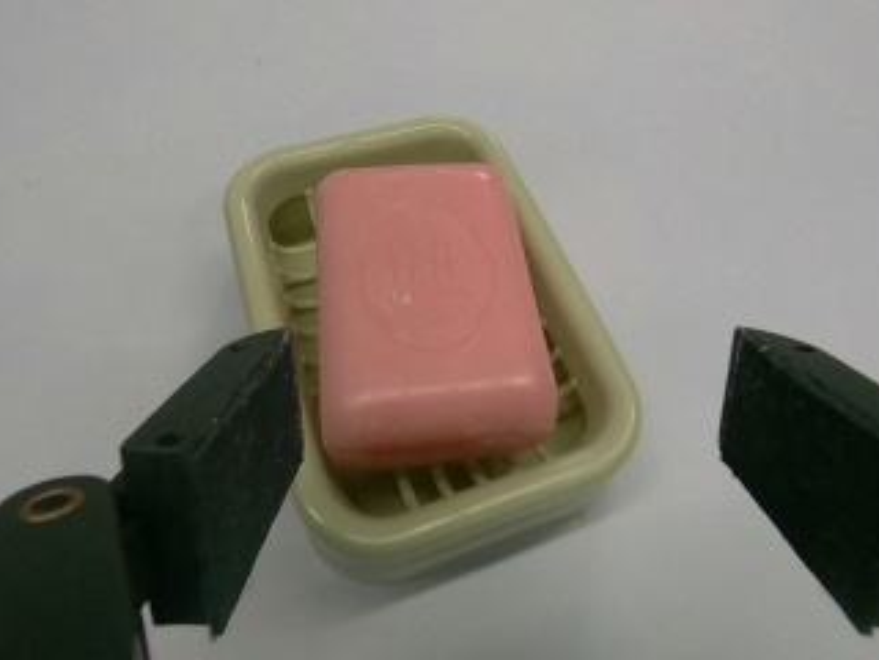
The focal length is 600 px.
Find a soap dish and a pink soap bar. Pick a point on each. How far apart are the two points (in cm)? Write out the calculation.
Soap dish: pixel (396, 521), depth ~ 12.6 cm
Pink soap bar: pixel (438, 391), depth ~ 12.5 cm
Offset in the image plane ~ 2.9 cm
Depth offset = 12.6 - 12.5 = 0.1 cm
Distance = sqrt(offset in the image plane**2 + depth offset**2) = sqrt(2.9**2 + 0.1**2) = 2.9 cm
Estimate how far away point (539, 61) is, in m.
0.25
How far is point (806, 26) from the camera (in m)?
0.28
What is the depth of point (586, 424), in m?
0.15
